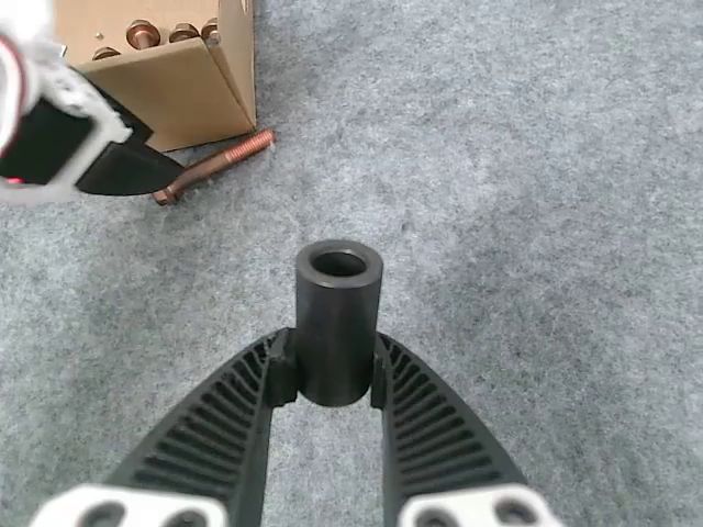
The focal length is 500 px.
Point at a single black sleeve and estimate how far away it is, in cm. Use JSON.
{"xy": [337, 313], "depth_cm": 10.9}
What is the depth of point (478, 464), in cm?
8.5
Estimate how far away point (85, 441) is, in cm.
23.4
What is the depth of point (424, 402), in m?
0.103
